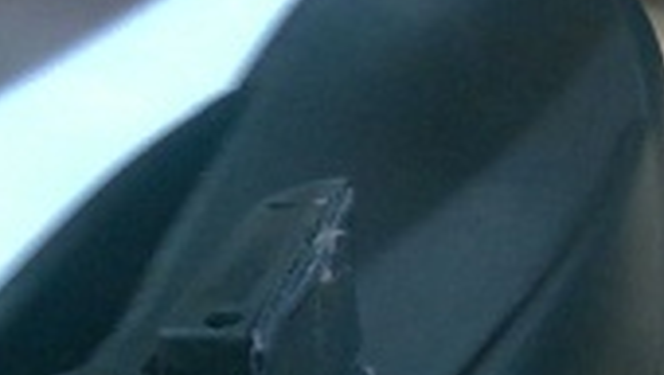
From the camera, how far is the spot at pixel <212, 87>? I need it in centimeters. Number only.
22
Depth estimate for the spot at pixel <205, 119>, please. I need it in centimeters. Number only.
21
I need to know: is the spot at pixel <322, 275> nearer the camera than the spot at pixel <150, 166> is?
yes
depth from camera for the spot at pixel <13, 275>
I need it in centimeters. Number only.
20
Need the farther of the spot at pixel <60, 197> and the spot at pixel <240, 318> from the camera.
spot at pixel <60, 197>
